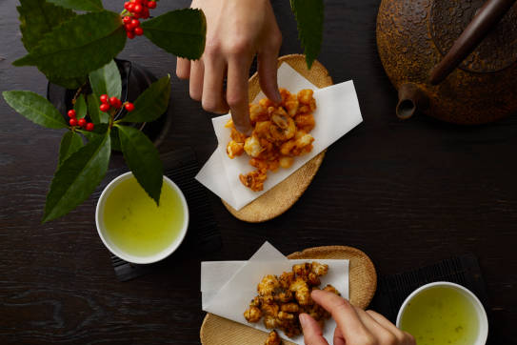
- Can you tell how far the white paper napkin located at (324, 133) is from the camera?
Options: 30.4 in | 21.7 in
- 21.7 in
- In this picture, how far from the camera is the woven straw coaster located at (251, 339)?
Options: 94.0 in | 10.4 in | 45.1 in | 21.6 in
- 21.6 in
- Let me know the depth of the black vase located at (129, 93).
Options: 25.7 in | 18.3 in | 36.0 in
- 18.3 in
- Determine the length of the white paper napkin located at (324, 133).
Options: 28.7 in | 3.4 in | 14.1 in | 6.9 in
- 6.9 in
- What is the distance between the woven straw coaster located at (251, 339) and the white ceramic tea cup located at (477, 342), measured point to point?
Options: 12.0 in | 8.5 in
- 8.5 in
